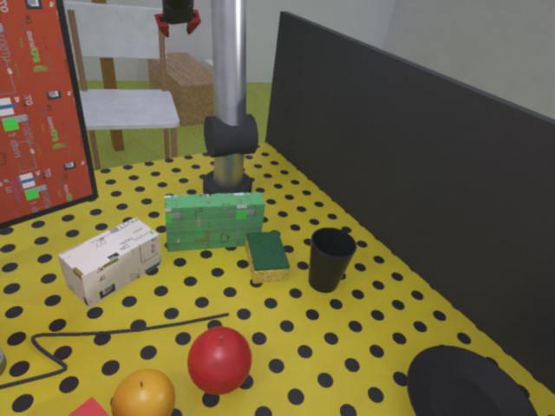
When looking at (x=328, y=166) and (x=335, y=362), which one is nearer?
(x=335, y=362)

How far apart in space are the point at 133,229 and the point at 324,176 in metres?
0.457

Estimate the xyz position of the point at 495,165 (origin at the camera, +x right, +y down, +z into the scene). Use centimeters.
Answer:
(31.6, -6.2, 55.1)

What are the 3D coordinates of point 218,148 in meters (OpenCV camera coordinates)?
(-0.114, -0.116, 0.741)

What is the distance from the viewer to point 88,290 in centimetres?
55.5

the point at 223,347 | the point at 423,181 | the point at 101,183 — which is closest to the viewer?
the point at 223,347

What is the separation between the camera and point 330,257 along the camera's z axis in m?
0.593

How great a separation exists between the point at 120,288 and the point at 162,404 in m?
0.238

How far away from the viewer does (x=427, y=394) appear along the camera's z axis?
52.3cm

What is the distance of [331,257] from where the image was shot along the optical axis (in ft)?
1.945

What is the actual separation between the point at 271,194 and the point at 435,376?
19.46 inches

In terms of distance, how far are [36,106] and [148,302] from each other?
32.0 cm

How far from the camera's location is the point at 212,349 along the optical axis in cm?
46.1

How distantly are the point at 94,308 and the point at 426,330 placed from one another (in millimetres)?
521

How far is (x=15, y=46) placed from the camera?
45.8 cm

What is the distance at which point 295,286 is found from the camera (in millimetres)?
660

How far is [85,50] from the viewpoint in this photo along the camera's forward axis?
1782mm

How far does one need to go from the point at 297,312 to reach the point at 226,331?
16.3 cm

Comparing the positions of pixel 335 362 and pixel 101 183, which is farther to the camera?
pixel 101 183

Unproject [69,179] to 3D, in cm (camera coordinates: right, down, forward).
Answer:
(-32.2, -4.4, 59.0)

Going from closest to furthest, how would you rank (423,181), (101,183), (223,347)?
1. (223,347)
2. (423,181)
3. (101,183)

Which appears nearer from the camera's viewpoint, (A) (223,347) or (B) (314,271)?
(A) (223,347)

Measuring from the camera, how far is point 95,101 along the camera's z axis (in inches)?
70.42
